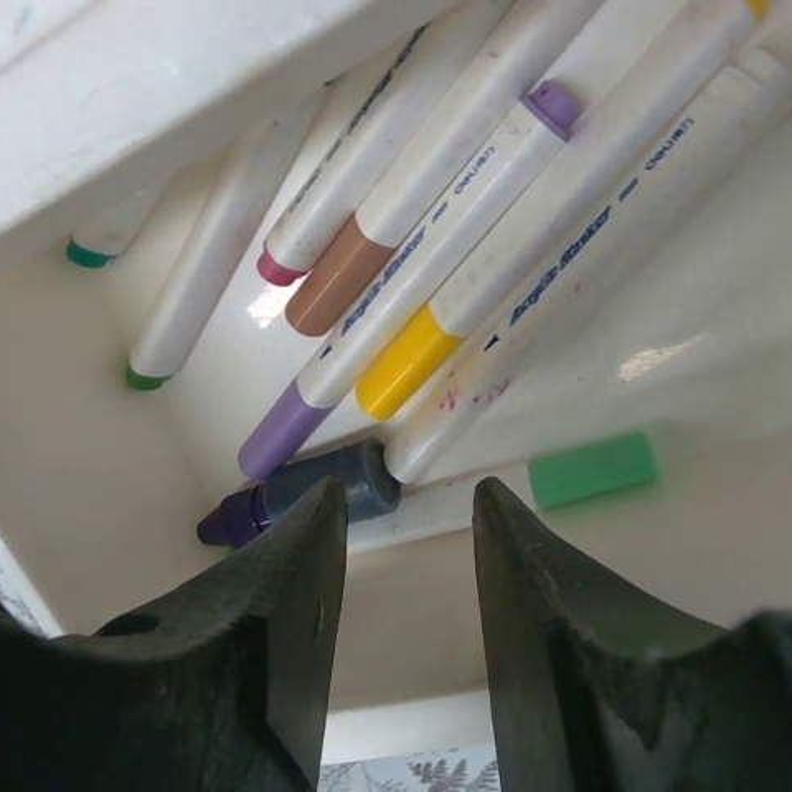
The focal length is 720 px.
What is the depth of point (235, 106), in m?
0.089
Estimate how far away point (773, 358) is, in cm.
17.5
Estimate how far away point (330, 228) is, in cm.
16.9
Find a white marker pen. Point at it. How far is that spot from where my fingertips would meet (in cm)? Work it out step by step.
Where the fingertips would meet: at (408, 492), depth ~ 14.9 cm
White marker pen: at (650, 197), depth ~ 15.4 cm
Ahead = object depth - fingertip depth = 15.4 - 14.9 = 0.5 cm
Right of the fingertips ~ 5.2 cm
Down from the fingertips ~ -6.3 cm
Total distance = sqrt(ahead**2 + right**2 + down**2) = sqrt(0.5**2 + 5.2**2 + (-6.3)**2) = 8.2 cm
